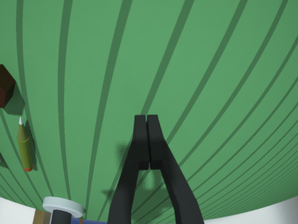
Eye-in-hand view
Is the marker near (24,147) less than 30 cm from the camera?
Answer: yes
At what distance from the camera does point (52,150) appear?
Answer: 17.4 cm
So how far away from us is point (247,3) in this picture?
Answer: 8.7 cm
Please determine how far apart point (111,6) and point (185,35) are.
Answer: 5.0 cm
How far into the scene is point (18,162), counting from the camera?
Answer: 19.2 cm
